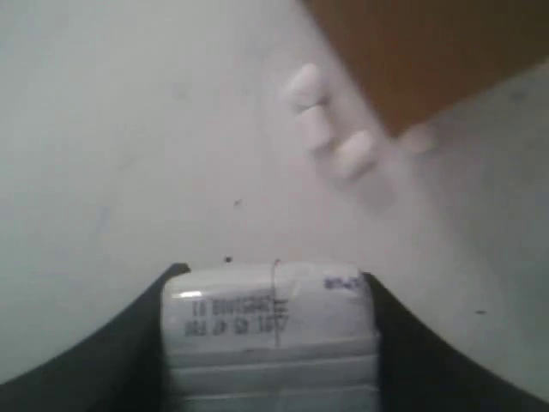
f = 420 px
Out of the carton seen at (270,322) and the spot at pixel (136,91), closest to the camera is the carton seen at (270,322).
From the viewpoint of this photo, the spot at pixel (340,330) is 80 mm away.
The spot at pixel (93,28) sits 333 mm from the camera.
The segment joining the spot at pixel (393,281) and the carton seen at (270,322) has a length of 268 mm.
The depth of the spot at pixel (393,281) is 326 mm.
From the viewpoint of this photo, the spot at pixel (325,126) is 335 mm away.
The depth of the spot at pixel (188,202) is 326 mm.
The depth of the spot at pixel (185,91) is 333 mm.
